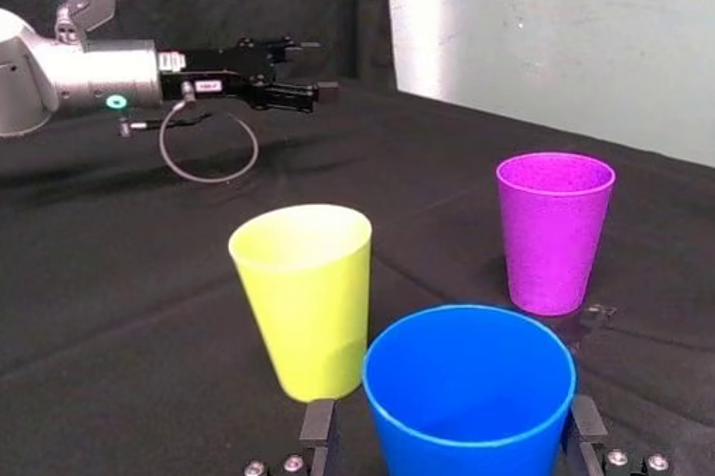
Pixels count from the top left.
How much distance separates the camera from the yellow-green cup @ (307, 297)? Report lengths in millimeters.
228 millimeters

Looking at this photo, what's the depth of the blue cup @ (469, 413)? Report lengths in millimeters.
215 millimeters

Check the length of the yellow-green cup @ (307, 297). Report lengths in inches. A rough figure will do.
4 inches

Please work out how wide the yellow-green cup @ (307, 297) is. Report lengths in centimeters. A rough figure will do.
5 centimeters

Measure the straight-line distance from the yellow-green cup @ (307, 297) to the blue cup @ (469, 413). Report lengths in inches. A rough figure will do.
3 inches

